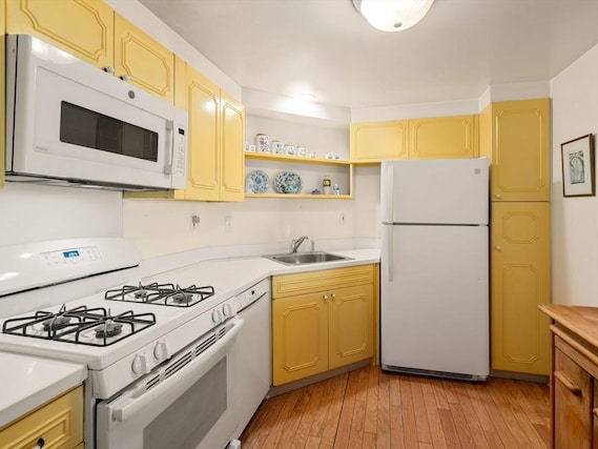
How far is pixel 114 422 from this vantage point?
36.2 inches

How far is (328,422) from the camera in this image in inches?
79.6

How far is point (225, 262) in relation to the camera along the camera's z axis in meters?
2.52

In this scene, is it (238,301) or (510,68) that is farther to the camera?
(510,68)

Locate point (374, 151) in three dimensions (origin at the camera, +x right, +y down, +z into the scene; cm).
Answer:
(66, -63, 302)

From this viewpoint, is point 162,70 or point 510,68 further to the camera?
point 510,68

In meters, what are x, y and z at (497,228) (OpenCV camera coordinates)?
(1.45, 0.03, 2.54)

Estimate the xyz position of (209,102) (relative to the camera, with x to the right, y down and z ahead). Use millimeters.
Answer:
(-530, -724, 2076)

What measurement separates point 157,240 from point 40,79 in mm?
1195

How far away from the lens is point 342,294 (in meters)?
2.55

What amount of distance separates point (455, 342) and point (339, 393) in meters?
0.91

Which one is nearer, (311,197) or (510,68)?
(510,68)

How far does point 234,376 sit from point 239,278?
53cm

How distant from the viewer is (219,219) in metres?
2.66

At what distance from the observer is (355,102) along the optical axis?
2.95 meters

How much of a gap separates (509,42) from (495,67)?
356mm

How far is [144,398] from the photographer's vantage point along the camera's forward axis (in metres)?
0.98

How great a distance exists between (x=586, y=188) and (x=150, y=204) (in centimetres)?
257

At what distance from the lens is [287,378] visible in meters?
2.30

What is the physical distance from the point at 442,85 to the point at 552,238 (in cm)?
134

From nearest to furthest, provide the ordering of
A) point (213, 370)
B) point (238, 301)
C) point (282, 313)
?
point (213, 370)
point (238, 301)
point (282, 313)

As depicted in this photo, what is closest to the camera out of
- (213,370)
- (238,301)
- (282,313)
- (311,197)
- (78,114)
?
(78,114)

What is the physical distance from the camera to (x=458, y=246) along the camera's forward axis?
248 centimetres
